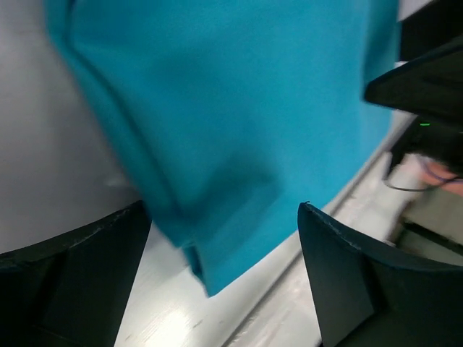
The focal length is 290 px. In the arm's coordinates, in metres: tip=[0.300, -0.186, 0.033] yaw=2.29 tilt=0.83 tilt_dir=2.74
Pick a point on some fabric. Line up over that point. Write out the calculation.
Fabric: pixel (234, 116)
Where the gripper would land: (215, 205)
Gap right in the picture ≈ 0.015 m
Gap up in the picture ≈ 0.045 m
Picture right, in the arm's axes = (cos(yaw), sin(yaw)) = (cos(2.29), sin(2.29)) = (-0.659, 0.752)
Picture up, in the arm's axes = (-sin(yaw), cos(yaw)) = (-0.752, -0.659)
Move = gap right × picture right + gap up × picture up = 0.015 × (-0.659, 0.752) + 0.045 × (-0.752, -0.659) = (-0.044, -0.018) m
Goal = tip + move = (0.300, -0.186) + (-0.044, -0.018) = (0.256, -0.204) m
Length of the move = √((-0.044)² + (-0.018)²) = 0.048 m
Lined up already (within 0.02 m)? 0.048 ≥ 0.02, so no
